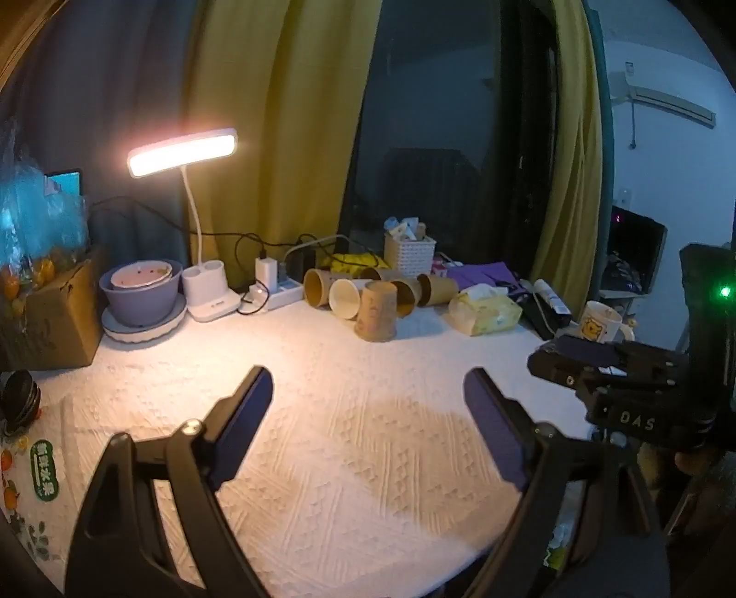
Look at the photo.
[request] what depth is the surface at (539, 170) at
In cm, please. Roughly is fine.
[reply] 97 cm
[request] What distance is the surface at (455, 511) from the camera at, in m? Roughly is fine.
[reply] 0.20 m
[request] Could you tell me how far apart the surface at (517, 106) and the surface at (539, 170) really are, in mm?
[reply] 308 mm
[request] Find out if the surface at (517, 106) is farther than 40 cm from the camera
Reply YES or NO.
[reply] YES
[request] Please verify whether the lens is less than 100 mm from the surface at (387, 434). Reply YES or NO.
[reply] NO
